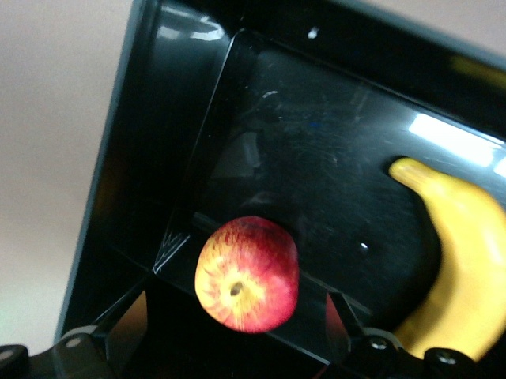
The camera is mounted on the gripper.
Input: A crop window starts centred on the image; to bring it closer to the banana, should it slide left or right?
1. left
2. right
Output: 2
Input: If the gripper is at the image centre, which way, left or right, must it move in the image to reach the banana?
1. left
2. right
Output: 2
